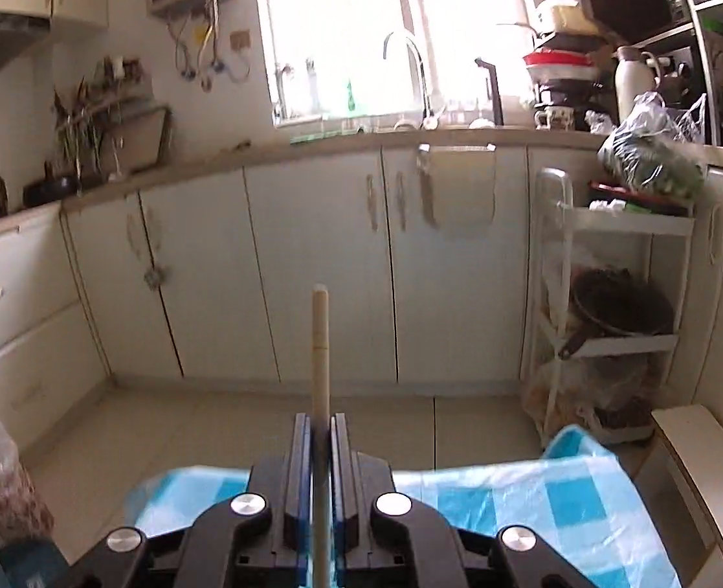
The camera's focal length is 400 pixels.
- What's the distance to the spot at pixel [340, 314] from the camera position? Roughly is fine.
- The camera is 1166 mm from the spot at pixel [340, 314].
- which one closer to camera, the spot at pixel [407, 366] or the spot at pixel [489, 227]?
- Going with the spot at pixel [489, 227].
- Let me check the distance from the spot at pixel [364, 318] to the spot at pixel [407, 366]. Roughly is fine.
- Somewhere around 204 mm.
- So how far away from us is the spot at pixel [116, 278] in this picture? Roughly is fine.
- Approximately 1218 mm.
